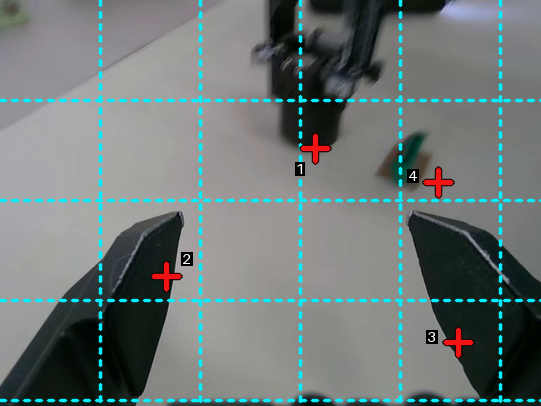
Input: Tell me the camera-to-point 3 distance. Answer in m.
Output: Approximately 0.076 meters.
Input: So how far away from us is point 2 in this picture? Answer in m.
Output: Looks like 0.086 meters.
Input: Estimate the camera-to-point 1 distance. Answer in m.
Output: 0.249 meters from the camera.
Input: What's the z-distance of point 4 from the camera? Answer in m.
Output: Estimated at 0.227 meters.
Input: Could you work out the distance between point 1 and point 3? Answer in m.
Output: Straight line: 0.188 meters.
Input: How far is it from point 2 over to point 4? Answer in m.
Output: Best guess: 0.203 meters.
